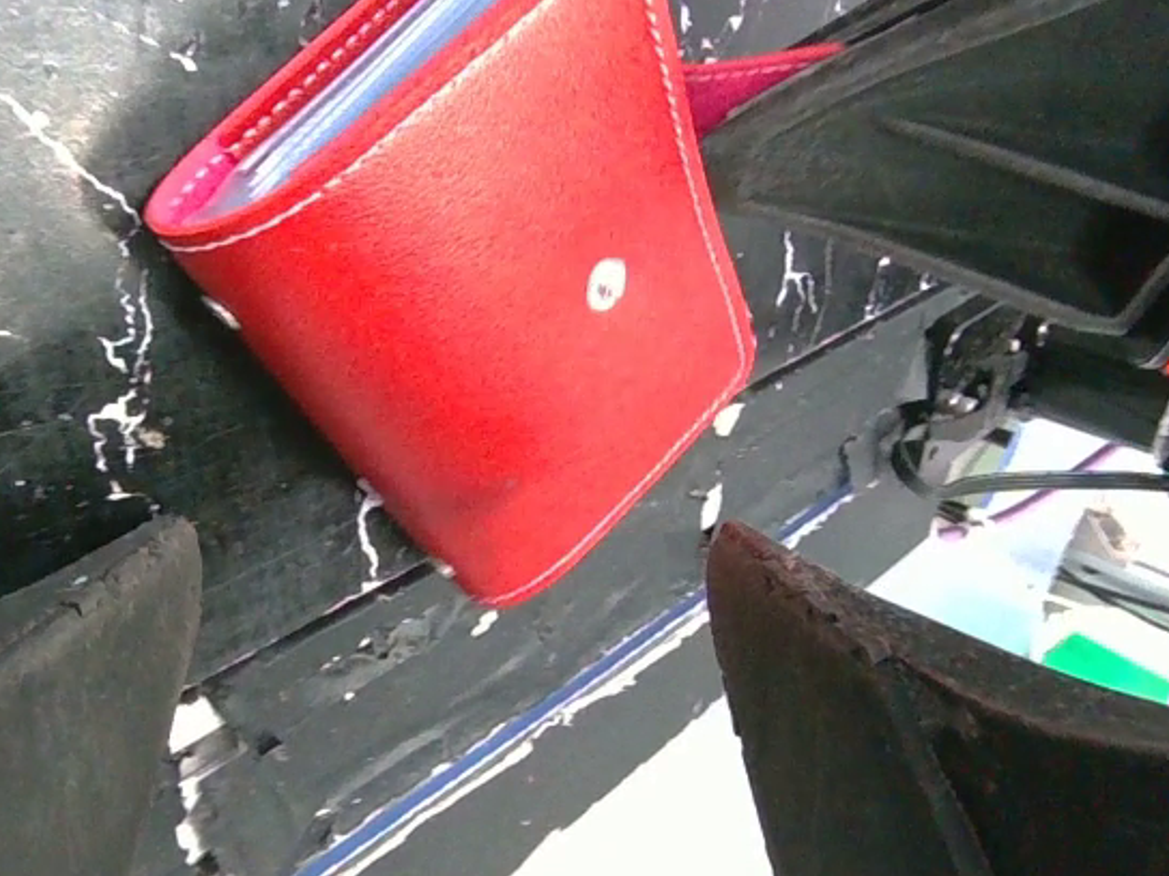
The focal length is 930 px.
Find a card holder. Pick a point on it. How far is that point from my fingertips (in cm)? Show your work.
Where the fingertips would meet: pixel (447, 532), depth ≈ 14.9 cm
Card holder: pixel (475, 284), depth ≈ 13.3 cm
Ahead = object depth − fingertip depth = 13.3 − 14.9 = -1.6 cm
Right of the fingertips ≈ 0.4 cm
Down from the fingertips ≈ -3.7 cm
Distance = √(ahead² + right² + down²) = √((-1.6)² + 0.4² + (-3.7)²) = 4.1 cm
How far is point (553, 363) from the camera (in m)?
0.150
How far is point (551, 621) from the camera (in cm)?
23.8
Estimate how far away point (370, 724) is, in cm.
20.3
